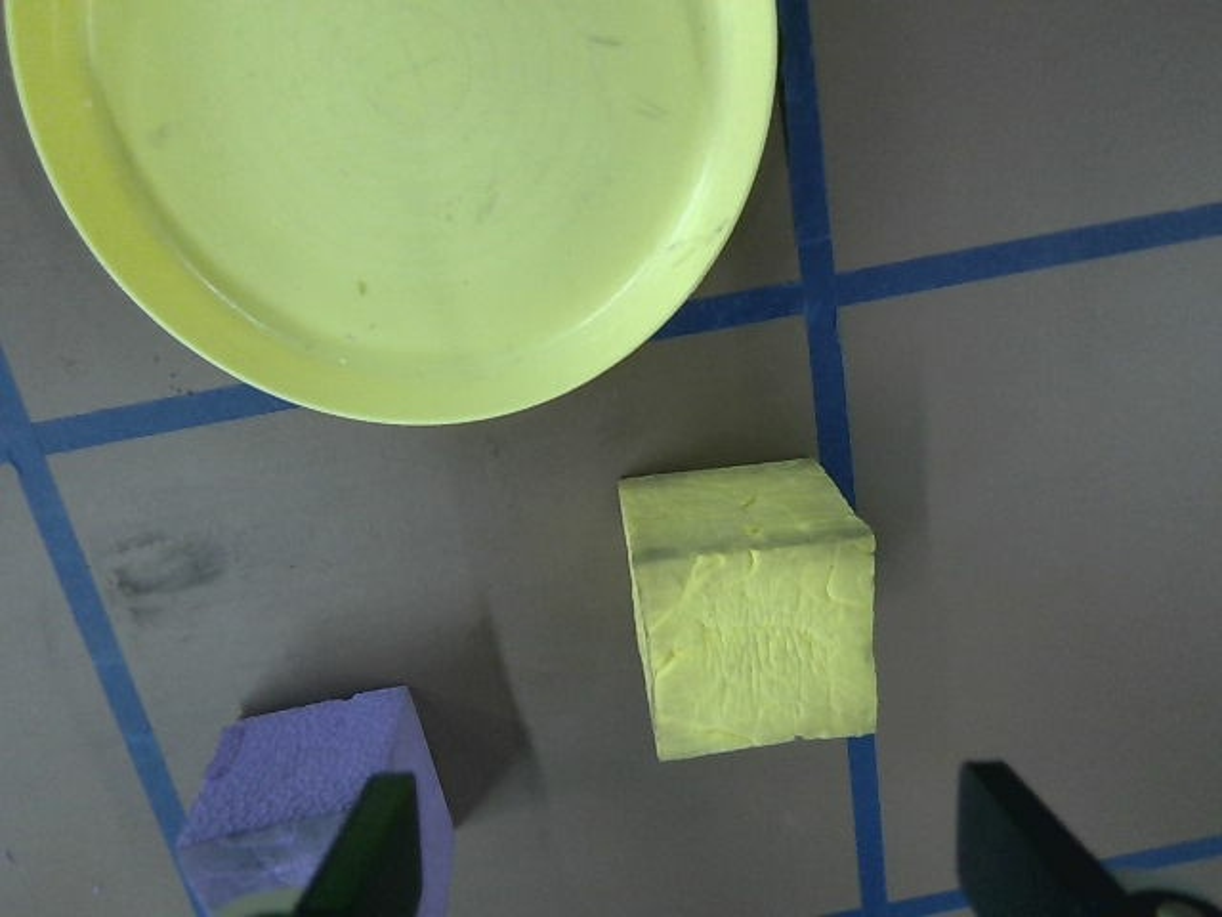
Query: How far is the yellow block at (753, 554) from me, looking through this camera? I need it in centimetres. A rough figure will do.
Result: Around 22 cm
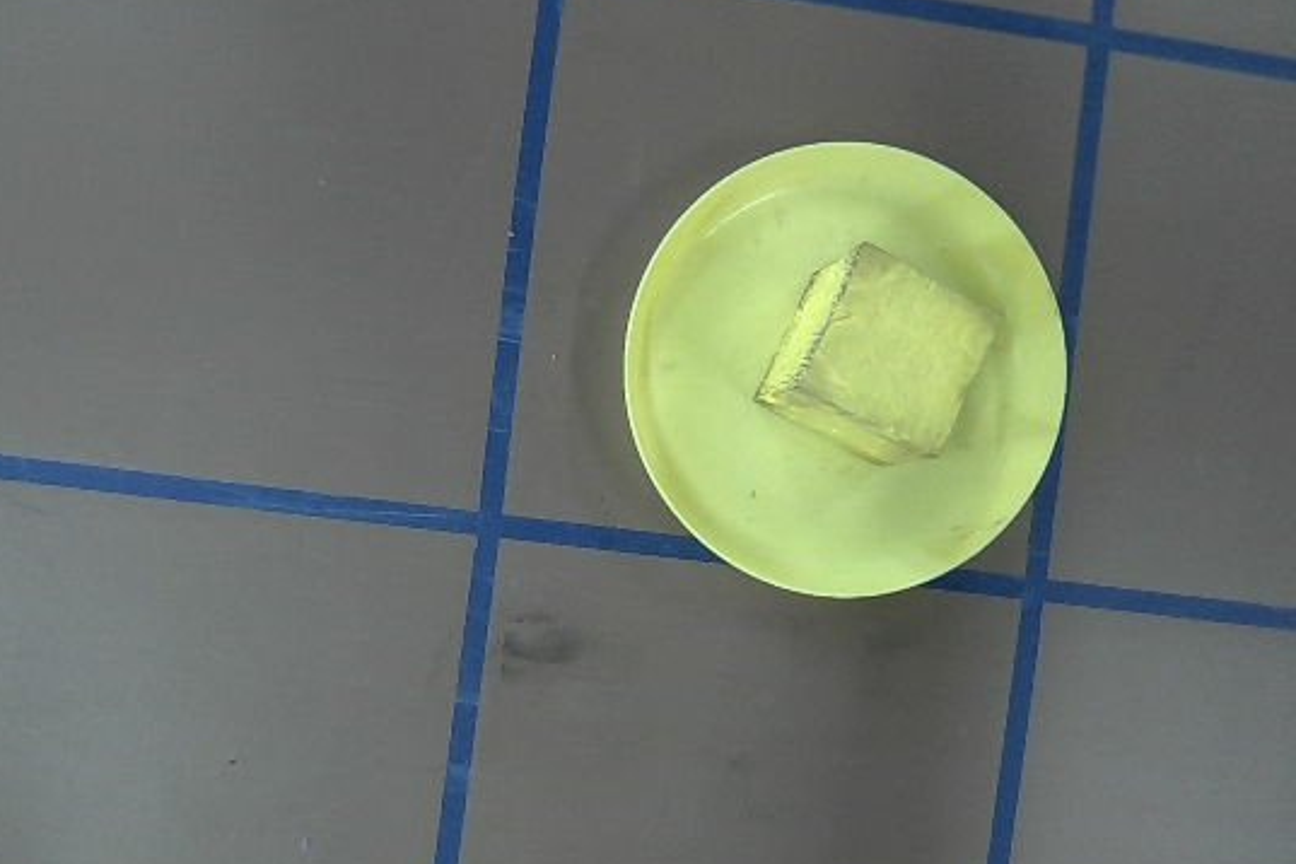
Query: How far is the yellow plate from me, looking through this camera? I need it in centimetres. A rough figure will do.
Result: Around 47 cm
